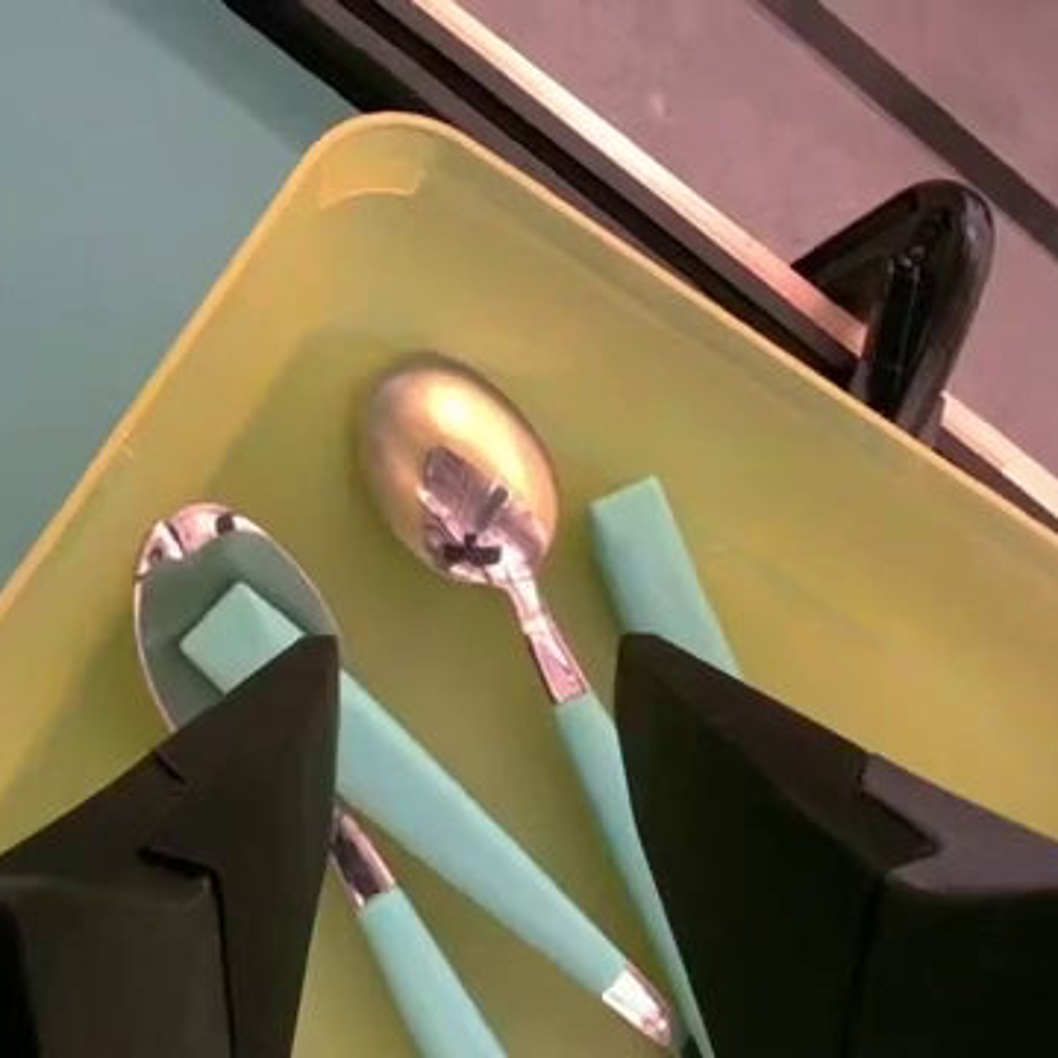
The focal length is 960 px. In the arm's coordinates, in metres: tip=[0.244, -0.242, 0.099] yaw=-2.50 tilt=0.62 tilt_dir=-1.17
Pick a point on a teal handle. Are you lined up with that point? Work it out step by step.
Teal handle: pixel (436, 1009)
Going straight down, the gripper lands at: (395, 724)
Gap right in the image ≈ 0.010 m
Gap up in the image ≈ -0.054 m
Image right, in the arm's axes = (cos(yaw), sin(yaw)) = (cos(-2.50), sin(-2.50)) = (-0.801, -0.598)
Image up, in the arm's axes = (-sin(yaw), cos(yaw)) = (0.598, -0.801)
Move = gap right × image right + gap up × image up = 0.010 × (-0.801, -0.598) + (-0.054) × (0.598, -0.801) = (-0.040, 0.037) m
New position = tip + move = (0.244, -0.242) + (-0.040, 0.037) = (0.204, -0.205) m
Length of the move = √((-0.040)² + 0.037²) = 0.054 m
Lined up (within 0.02 m)? 0.054 ≥ 0.02, so no
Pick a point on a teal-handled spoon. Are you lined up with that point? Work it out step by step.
Teal-handled spoon: pixel (451, 451)
Going straight down, the gripper lands at: (395, 724)
Gap right in the image ≈ 0.010 m
Gap up in the image ≈ 0.054 m
Image right, in the arm's axes = (cos(yaw), sin(yaw)) = (cos(-2.50), sin(-2.50)) = (-0.801, -0.598)
Image up, in the arm's axes = (-sin(yaw), cos(yaw)) = (0.598, -0.801)
Move = gap right × image right + gap up × image up = 0.010 × (-0.801, -0.598) + 0.054 × (0.598, -0.801) = (0.024, -0.049) m
New position = tip + move = (0.244, -0.242) + (0.024, -0.049) = (0.268, -0.291) m
Length of the move = √(0.024² + (-0.049)²) = 0.055 m
Lined up (within 0.02 m)? 0.055 ≥ 0.02, so no
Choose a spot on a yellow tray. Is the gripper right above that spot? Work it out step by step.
Yellow tray: pixel (927, 621)
Going straight down, the gripper lands at: (395, 724)
Gap right in the image ≈ 0.122 m
Gap up in the image ≈ 0.023 m
Image right, in the arm's axes = (cos(yaw), sin(yaw)) = (cos(-2.50), sin(-2.50)) = (-0.801, -0.598)
Image up, in the arm's axes = (-sin(yaw), cos(yaw)) = (0.598, -0.801)
Move = gap right × image right + gap up × image up = 0.122 × (-0.801, -0.598) + 0.023 × (0.598, -0.801) = (-0.084, -0.091) m
New position = tip + move = (0.244, -0.242) + (-0.084, -0.091) = (0.160, -0.333) m
Length of the move = √((-0.084)² + (-0.091)²) = 0.124 m
Lined up (within 0.02 m)? 0.124 ≥ 0.02, so no
